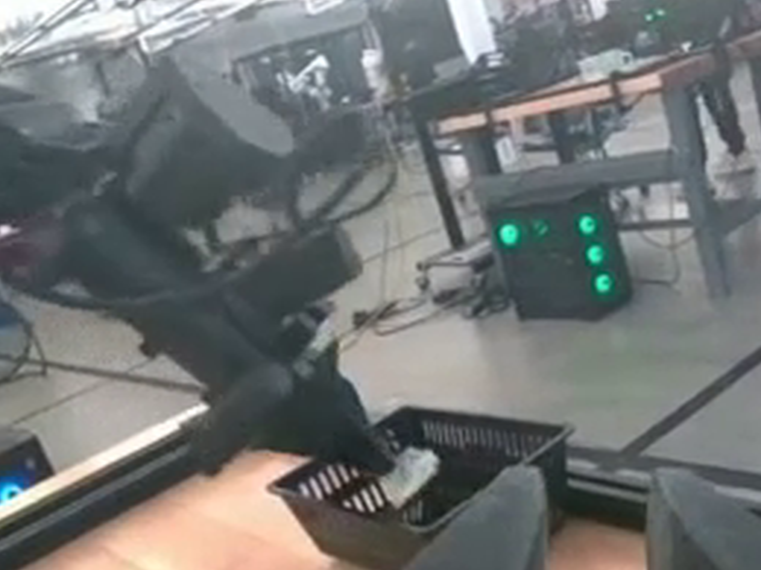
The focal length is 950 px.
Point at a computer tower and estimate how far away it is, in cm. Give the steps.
Pixel: (551, 226)
Edges: (544, 192), (575, 316)
Size in the image = sqrt((575 - 544)**2 + (316 - 192)**2) = 128 px
True size ~ 52.7 cm
Depth = focal length * true size / size in the image = 950 * 52.7 / 128 = 391.1 cm
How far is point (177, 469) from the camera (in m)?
0.78
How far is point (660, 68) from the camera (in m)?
3.37
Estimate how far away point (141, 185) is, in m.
0.46
